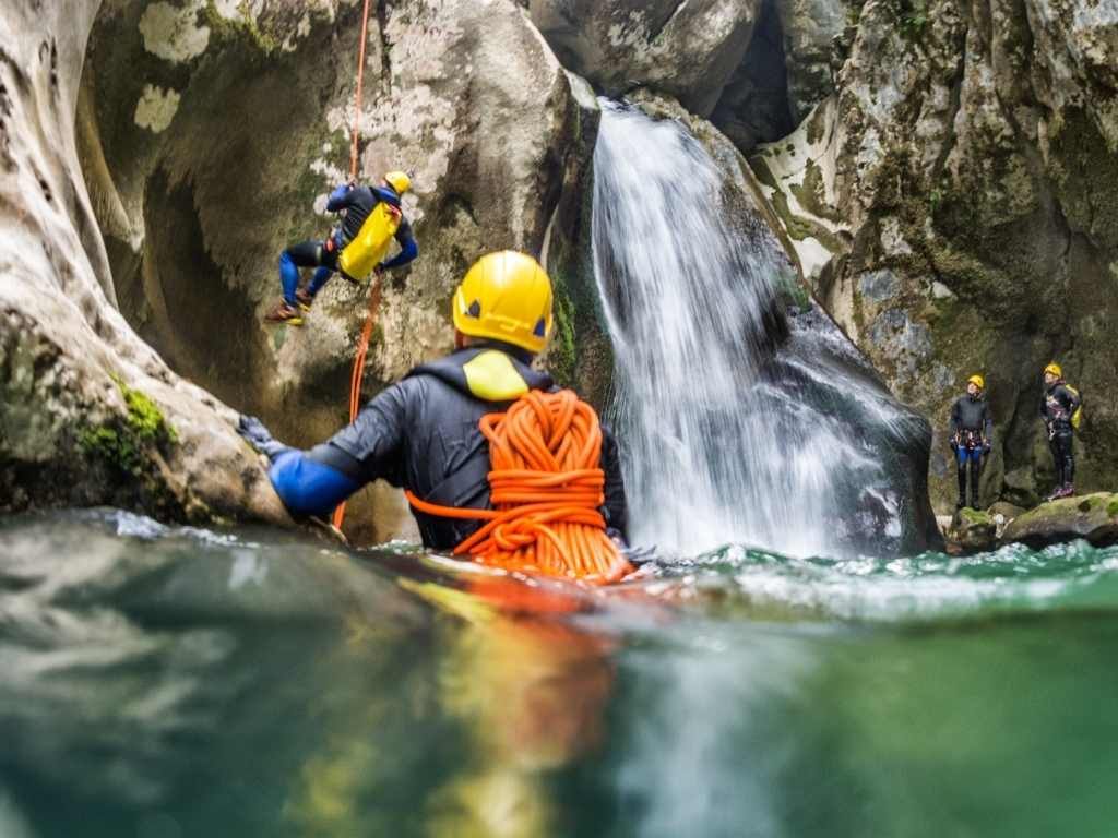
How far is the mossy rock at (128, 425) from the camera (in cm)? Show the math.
Edge pixels: (84, 426), (146, 467)
Actual size ≈ 20.4 cm
Size in pixels = sqrt((146 - 84)^2 + (467 - 426)^2) = 74 px
Focal length ≈ 950 px
Distance = focal length * actual size / size in pixels = 950 * 20.4 / 74 = 261.9 cm
